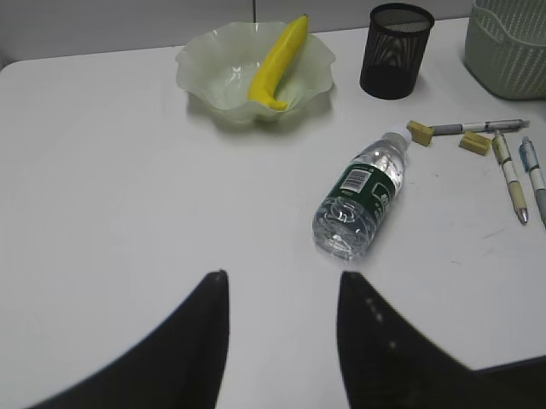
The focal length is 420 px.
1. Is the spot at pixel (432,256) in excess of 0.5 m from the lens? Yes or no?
No.
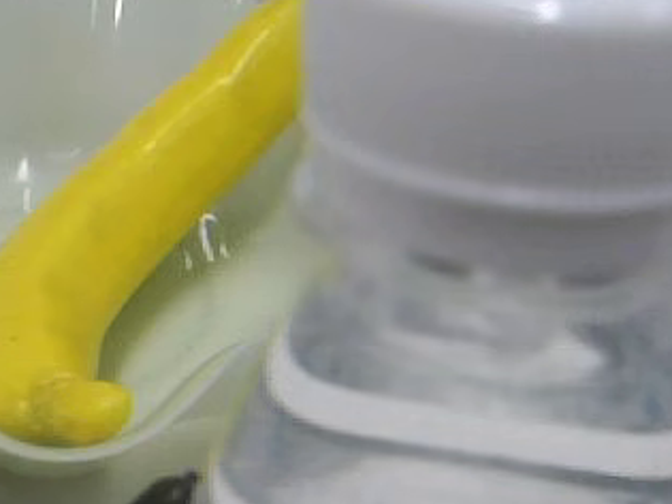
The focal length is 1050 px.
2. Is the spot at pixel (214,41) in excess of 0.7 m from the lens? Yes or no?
No.
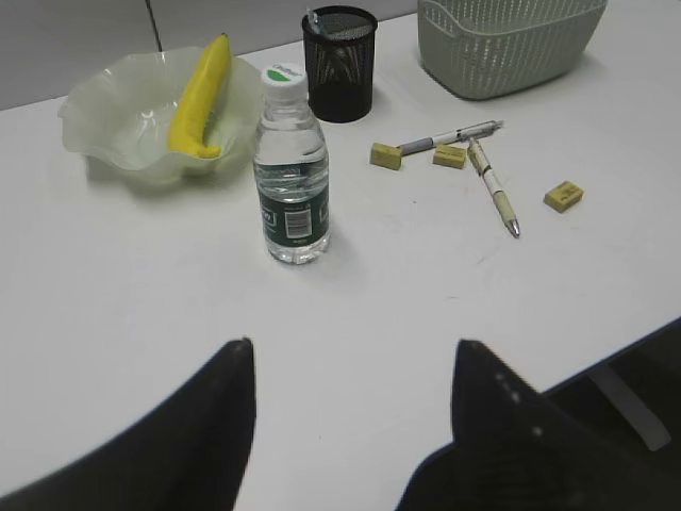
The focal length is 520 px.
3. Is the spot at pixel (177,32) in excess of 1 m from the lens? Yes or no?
No.
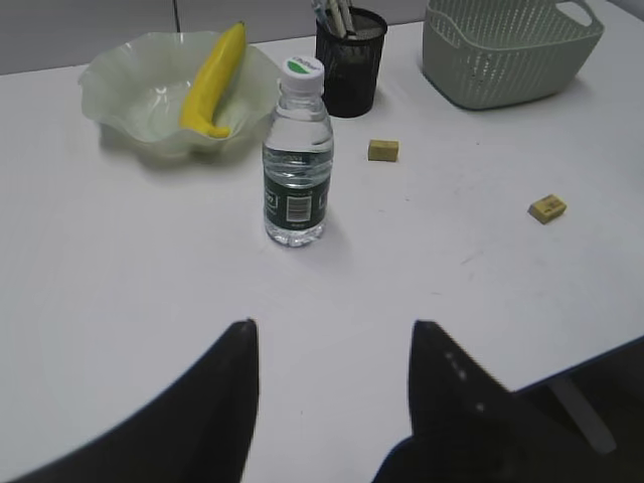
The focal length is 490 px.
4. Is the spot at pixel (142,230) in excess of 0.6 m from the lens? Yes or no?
No.
